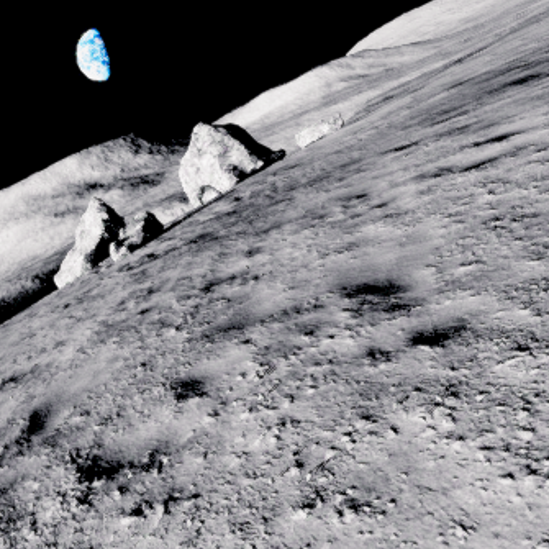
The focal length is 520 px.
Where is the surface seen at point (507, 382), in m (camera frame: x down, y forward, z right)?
(0.60, 2.95, 1.30)

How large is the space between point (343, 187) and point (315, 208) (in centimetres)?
101

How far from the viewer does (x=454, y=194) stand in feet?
21.0

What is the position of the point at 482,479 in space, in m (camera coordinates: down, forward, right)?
(0.95, 2.46, 0.96)

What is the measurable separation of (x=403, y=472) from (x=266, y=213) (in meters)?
9.48

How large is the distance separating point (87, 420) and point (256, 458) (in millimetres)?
2630

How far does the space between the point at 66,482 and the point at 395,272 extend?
3.45 metres

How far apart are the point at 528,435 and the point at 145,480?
2.56 meters

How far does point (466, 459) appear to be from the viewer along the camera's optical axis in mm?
2602

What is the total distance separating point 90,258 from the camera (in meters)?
39.4

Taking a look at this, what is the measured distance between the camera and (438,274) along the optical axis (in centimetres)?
463

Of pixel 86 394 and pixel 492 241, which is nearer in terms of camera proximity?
pixel 492 241

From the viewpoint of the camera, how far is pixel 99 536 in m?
3.41

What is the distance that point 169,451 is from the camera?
3958 mm

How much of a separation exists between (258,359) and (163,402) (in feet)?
3.22

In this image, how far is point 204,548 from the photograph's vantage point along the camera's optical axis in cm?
288

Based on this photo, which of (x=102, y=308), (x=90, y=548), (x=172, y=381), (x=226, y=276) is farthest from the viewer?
(x=102, y=308)

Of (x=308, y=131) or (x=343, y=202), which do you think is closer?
(x=343, y=202)

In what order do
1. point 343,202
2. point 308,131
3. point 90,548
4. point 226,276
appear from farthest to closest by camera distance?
point 308,131
point 343,202
point 226,276
point 90,548

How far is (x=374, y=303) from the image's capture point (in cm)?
468

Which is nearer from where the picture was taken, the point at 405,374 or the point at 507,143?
the point at 405,374

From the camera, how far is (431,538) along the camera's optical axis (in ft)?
7.56

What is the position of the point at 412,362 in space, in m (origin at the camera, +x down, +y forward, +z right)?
(0.59, 3.54, 0.92)
